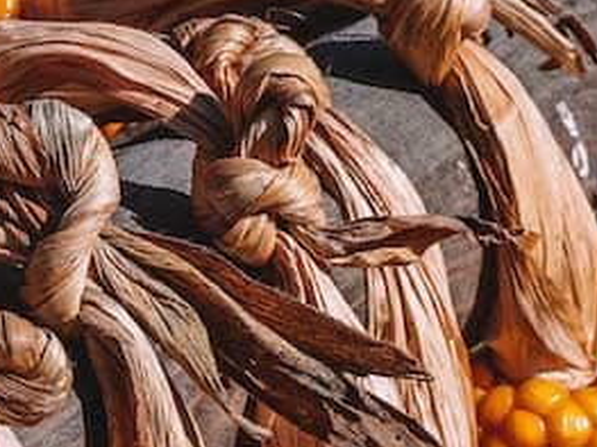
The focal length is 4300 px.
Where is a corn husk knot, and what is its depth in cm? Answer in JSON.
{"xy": [53, 175], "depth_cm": 82.9}
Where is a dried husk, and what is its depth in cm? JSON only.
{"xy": [125, 259], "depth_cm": 84.0}
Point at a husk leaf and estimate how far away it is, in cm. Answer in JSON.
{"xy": [436, 55], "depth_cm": 91.5}
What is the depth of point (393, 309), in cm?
89.8
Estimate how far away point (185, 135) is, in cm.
88.9
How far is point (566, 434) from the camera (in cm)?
94.4
